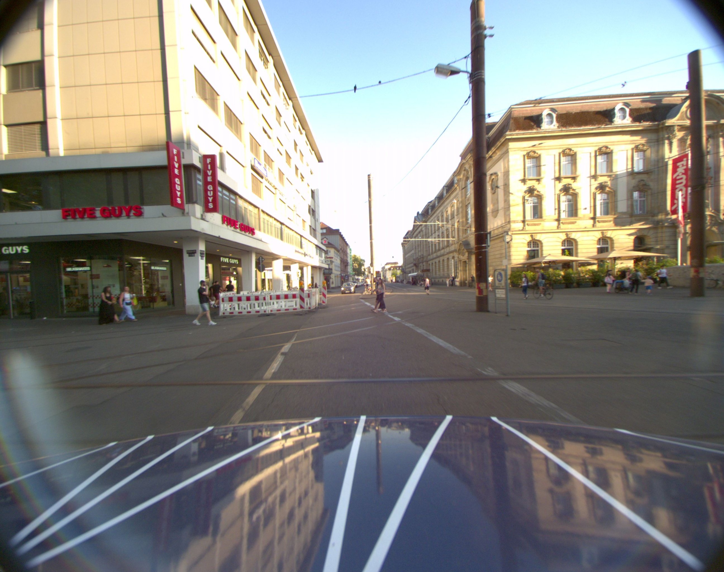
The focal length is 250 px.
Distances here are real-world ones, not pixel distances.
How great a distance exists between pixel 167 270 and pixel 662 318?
27455 mm

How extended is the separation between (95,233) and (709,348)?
20616 millimetres

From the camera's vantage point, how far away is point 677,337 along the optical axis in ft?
20.1

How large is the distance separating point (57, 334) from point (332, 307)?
462 inches

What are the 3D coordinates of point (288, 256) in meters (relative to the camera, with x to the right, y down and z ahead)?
(-7.24, -3.12, 24.45)

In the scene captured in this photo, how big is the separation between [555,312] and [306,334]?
10.1 meters

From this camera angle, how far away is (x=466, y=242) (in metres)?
37.0

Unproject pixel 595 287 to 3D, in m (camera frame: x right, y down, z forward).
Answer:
(20.21, -0.13, 22.12)

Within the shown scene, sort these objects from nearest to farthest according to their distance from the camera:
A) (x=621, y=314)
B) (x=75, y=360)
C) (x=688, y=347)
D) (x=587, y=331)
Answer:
(x=688, y=347) < (x=75, y=360) < (x=587, y=331) < (x=621, y=314)

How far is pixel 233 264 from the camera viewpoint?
22.9m

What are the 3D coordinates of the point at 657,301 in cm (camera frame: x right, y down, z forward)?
(1521, 67, 1315)

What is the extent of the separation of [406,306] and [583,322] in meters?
8.14

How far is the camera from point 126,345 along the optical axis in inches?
291

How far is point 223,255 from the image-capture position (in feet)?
70.1

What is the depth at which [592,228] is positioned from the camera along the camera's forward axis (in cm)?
2802

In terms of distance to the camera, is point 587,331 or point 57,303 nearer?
point 587,331

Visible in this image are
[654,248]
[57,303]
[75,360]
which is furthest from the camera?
[654,248]

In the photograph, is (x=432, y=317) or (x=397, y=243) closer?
(x=432, y=317)

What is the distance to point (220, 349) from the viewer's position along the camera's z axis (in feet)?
21.6

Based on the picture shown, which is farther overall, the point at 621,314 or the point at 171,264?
the point at 171,264

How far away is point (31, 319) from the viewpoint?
43.3 ft

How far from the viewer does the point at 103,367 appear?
5.51 m

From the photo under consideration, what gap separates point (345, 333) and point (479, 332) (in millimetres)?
4035
